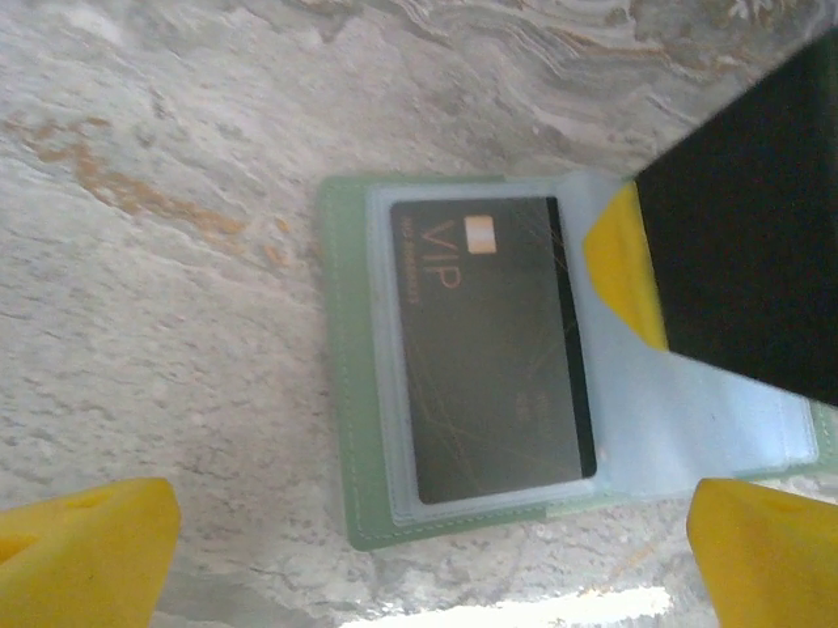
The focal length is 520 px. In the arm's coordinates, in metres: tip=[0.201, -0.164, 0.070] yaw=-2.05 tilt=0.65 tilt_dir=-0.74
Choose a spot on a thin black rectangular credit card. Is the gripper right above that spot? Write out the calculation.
Thin black rectangular credit card: at (491, 353)
Where the gripper would land: (398, 475)
Error right in the picture ~ 0.027 m
Error up in the picture ~ 0.033 m
Picture right, in the arm's axes = (cos(yaw), sin(yaw)) = (cos(-2.05), sin(-2.05)) = (-0.461, -0.887)
Picture up, in the arm's axes = (-sin(yaw), cos(yaw)) = (0.887, -0.461)
Move = error right * picture right + error up * picture up = 0.027 * (-0.461, -0.887) + 0.033 * (0.887, -0.461) = (0.017, -0.039) m
Goal = tip + move = (0.201, -0.164) + (0.017, -0.039) = (0.218, -0.203) m
Distance to move = sqrt(0.017**2 + (-0.039)**2) = 0.043 m
Lined up (within 0.02 m)? 0.043 >= 0.02, so no
